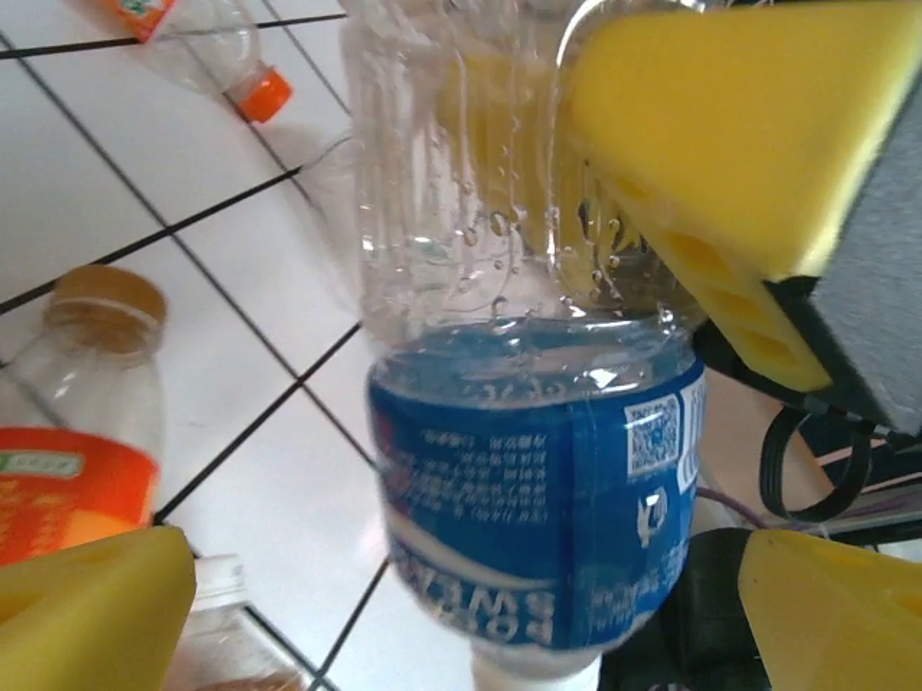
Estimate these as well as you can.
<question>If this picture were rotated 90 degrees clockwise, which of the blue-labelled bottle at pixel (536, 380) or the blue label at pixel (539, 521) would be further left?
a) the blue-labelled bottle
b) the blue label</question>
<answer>b</answer>
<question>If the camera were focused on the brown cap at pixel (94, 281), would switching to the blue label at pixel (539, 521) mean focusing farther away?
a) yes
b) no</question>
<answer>b</answer>
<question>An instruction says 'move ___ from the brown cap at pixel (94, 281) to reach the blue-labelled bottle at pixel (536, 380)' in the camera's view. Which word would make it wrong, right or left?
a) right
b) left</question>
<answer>b</answer>
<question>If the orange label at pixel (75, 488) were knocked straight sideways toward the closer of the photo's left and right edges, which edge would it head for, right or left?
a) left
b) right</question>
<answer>a</answer>
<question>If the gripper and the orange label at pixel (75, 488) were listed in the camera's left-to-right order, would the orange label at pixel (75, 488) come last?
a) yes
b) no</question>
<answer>b</answer>
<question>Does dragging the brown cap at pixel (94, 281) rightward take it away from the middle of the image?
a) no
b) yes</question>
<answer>a</answer>
